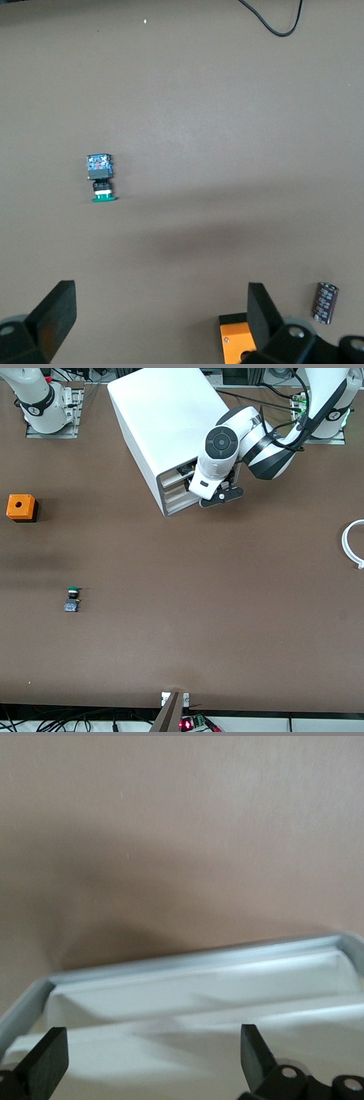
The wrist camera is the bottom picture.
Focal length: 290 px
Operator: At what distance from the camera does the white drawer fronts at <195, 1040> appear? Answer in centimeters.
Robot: About 18.6 centimeters from the camera.
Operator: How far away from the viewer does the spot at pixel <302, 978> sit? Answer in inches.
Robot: 9.6 inches from the camera.
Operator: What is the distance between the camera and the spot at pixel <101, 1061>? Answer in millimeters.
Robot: I'd say 195 millimeters.
